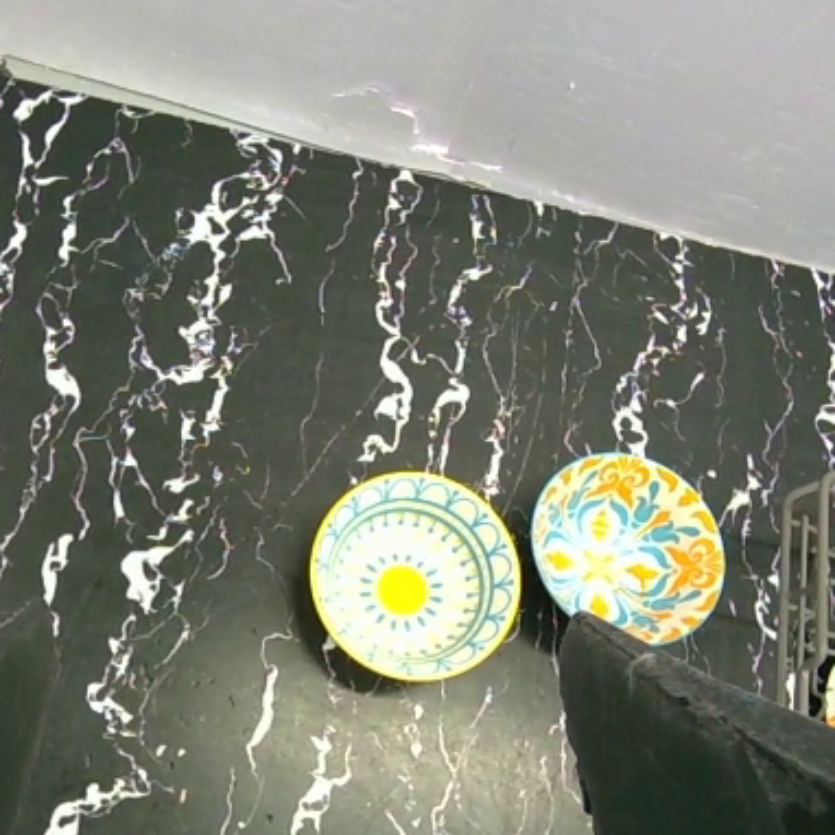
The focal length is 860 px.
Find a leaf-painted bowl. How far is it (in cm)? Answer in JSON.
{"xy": [414, 562], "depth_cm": 53.6}
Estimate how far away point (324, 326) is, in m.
0.595
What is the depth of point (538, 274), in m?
0.632
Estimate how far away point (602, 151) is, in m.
0.617
